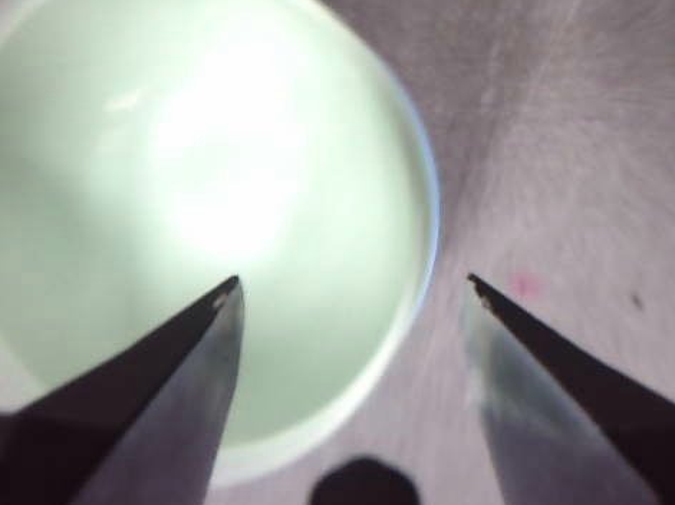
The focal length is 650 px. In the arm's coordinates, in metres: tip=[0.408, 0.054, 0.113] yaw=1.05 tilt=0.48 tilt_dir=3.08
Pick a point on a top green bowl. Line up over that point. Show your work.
Top green bowl: at (187, 198)
Spot straight below the gripper: (387, 271)
Error right in the picture ≈ -0.080 m
Error up in the picture ≈ 0.020 m
Picture right, in the arm's axes = (cos(yaw), sin(yaw)) = (cos(1.05), sin(1.05)) = (0.498, 0.867)
Picture up, in the arm's axes = (-sin(yaw), cos(yaw)) = (-0.867, 0.498)
Move = error right × picture right + error up × picture up = -0.080 × (0.498, 0.867) + 0.020 × (-0.867, 0.498) = (-0.057, -0.059) m
New position = tip + move = (0.408, 0.054) + (-0.057, -0.059) = (0.351, -0.005) m
Distance to move = √((-0.057)² + (-0.059)²) = 0.082 m
Already lined up (within 0.02 m)? 0.082 ≥ 0.02, so no
